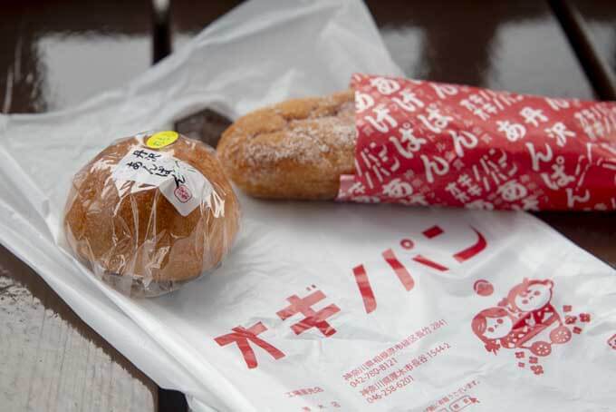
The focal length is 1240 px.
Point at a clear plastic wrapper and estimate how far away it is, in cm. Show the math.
Position in the image: (151, 212)
Opposite edges: (66, 240), (231, 189)
Apparent size = √((231 - 66)² + (240 - 189)²) = 173 px
Physical size ≈ 8.4 cm
Distance from the camera = focal length × physical size / apparent size = 1240 × 8.4 / 173 = 60.2 cm
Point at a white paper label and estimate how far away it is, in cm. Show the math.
Position in the image: (168, 180)
Opposite edges: (121, 160), (223, 204)
Apparent size = √((223 - 121)² + (204 - 160)²) = 111 px
Physical size ≈ 5.4 cm
Distance from the camera = focal length × physical size / apparent size = 1240 × 5.4 / 111 = 60.3 cm
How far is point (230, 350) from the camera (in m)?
0.60
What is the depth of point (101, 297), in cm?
61.0
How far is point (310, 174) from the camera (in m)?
0.65
